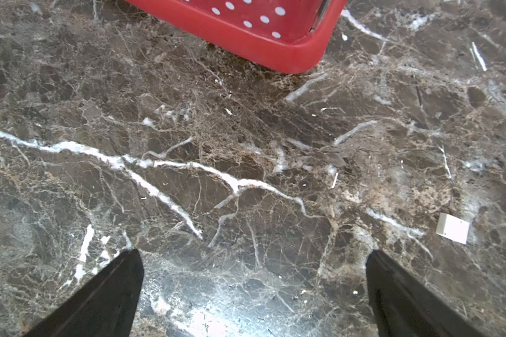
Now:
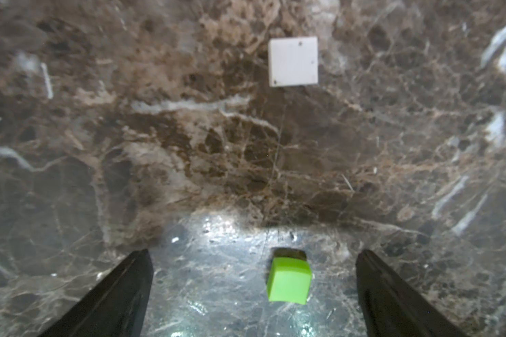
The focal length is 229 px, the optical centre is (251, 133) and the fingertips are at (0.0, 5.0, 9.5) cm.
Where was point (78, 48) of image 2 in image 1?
[355, 174]
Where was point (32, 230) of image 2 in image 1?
[286, 245]
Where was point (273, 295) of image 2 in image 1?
out of view
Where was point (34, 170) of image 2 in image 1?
[306, 215]
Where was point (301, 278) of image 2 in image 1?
out of view
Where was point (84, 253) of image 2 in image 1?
[303, 273]
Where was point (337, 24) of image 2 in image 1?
[475, 220]
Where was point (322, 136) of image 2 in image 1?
[456, 273]
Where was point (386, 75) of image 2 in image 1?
[496, 256]
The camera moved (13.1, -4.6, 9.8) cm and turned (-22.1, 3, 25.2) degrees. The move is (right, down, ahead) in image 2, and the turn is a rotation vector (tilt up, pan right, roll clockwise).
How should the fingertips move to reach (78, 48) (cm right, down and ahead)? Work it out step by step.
Match in image 1: (355, 174)
Lens distortion: small
Corrected for the turn = (355, 174) rotated by (22.1, -3, -25.2) degrees = (333, 40)
Disparity in x = 333 − 78 = 255 px
Pixels from centre = 333 − 251 = 82 px
Depth = (focal length × move right − pixels from centre × move ahead) ÷ disparity = (229 × 13.1 − 82 × 9.8) ÷ 255 = (2999.9 − 803.6) ÷ 255 = 2196.3 ÷ 255 = 8.6 cm
Right of the camera ≈ -6.5 cm
Down from the camera ≈ -3.0 cm
Offset = (right, down, depth) − fingertips = (-6.5, -3.0, 8.6) − (0.0, 5.0, 9.5) = (-6.5, -8.0, -0.9) cm
Between the fingers? no
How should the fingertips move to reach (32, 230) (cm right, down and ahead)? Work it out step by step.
Match in image 1: (286, 245)
Lens distortion: small
Corrected for the turn = (286, 245) rotated by (22.1, -3, -25.2) degrees = (293, 131)
Disparity in x = 293 − 32 = 261 px
Pixels from centre = 293 − 251 = 42 px
Depth = (focal length × move right − pixels from centre × move ahead) ÷ disparity = (229 × 13.1 − 42 × 9.8) ÷ 261 = (2999.9 − 411.6) ÷ 261 = 2588.3 ÷ 261 = 9.9 cm
Right of the camera ≈ -9.5 cm
Down from the camera ≈ 3.9 cm
Offset = (right, down, depth) − fingertips = (-9.5, 3.9, 9.9) − (0.0, 5.0, 9.5) = (-9.5, -1.1, 0.4) cm
Between the fingers? no
